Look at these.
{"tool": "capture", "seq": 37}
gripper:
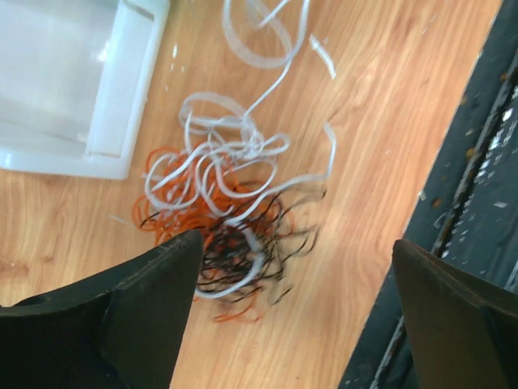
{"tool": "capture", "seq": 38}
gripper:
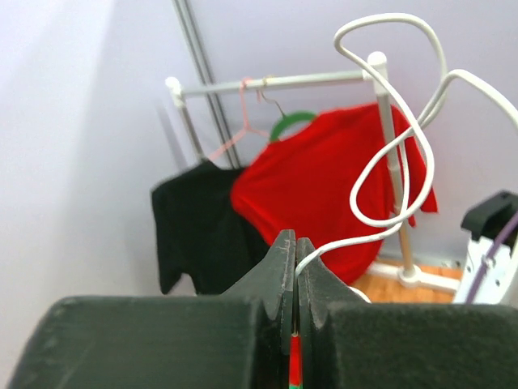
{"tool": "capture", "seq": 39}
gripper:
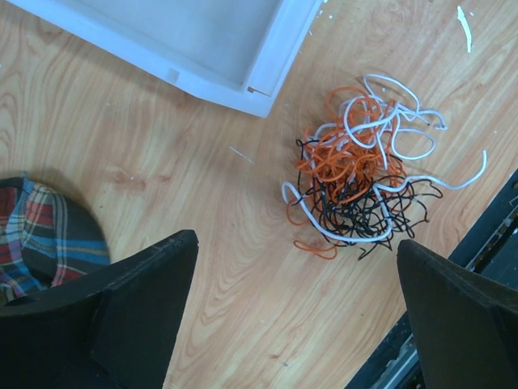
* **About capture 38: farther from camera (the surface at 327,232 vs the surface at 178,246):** The surface at 327,232
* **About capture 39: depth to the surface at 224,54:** 26.0 cm
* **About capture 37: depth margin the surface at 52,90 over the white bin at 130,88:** 3.8 cm
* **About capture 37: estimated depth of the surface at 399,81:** 25.3 cm
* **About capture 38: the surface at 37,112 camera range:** 65.7 cm
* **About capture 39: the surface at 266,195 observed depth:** 29.7 cm
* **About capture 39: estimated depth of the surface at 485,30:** 24.5 cm
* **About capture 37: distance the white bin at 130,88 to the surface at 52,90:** 7.8 cm
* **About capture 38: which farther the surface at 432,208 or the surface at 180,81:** The surface at 180,81
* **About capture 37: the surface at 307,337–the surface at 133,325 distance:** 22.5 cm
